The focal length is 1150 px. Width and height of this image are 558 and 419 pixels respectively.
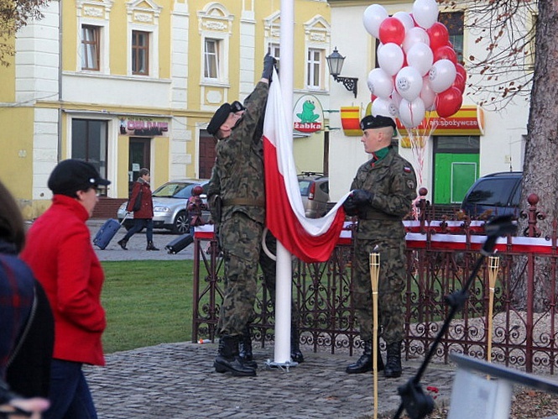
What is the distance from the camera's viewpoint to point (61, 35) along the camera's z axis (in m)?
40.5

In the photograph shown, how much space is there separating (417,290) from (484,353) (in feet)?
3.85

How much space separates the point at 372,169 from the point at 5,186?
237 inches

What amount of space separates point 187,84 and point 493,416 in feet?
140

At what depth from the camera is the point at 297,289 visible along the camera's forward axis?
10452 millimetres

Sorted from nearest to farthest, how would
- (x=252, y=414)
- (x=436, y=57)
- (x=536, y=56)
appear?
(x=252, y=414) < (x=536, y=56) < (x=436, y=57)

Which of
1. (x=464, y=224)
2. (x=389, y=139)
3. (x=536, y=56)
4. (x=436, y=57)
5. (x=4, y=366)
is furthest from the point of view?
(x=436, y=57)

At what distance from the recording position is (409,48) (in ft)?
63.9

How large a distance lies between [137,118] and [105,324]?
38.0m

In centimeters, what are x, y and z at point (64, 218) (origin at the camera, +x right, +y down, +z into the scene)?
(-96, 4, 513)

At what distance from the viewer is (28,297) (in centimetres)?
309

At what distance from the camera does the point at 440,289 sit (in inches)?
414

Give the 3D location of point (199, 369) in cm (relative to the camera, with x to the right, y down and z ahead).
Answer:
(-66, 131, 946)

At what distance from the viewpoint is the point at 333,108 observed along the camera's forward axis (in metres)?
35.6

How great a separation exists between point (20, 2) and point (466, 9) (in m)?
12.6

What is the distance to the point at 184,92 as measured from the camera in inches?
1756

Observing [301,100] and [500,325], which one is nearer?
[500,325]

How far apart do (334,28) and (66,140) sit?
1155 centimetres

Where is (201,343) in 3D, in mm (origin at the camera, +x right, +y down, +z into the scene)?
(-729, 1268, 10857)

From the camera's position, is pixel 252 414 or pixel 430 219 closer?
pixel 252 414

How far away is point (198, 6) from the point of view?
44900mm

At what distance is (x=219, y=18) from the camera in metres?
45.4

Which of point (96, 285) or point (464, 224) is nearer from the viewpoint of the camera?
point (96, 285)
